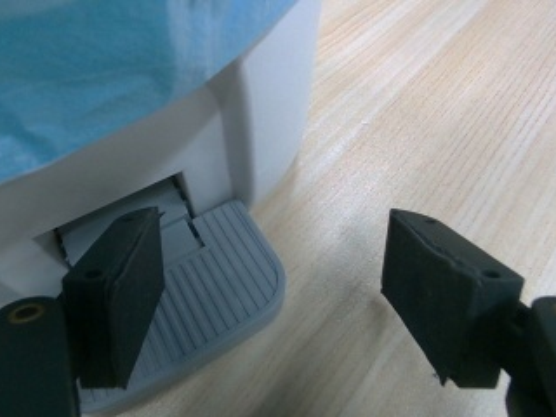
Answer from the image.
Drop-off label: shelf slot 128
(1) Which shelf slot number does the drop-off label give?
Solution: Slot 128
(2) Camera distance of the spot at (280,110)? Roughly is fine. Tell me briefly.
Solution: 0.10 m or so.
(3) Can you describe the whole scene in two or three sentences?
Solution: A pale bin-like object with a ribbed grey pedal at its base stands on a light wood-grain surface. Blue plastic-like material hangs over its upper part. Two dark gripper fingers reach in from the lower left and lower right.
(4) Find the distance between the spot at (136,244) and the camera. Roughly is fine. Answer in a sentence.
Solution: It's 0.08 m away.
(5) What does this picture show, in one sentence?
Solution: It shows a close view of a pale container with a grey pedal and blue covering on a wood-grain surface, seen between two dark gripper fingers.
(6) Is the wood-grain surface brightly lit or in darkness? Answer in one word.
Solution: Bright
(7) So how far away from us is the grey ribbed pedal @ (225,278) in this picture? Roughly is fine. Answer in a sentence.
Solution: That's 0.11 m.
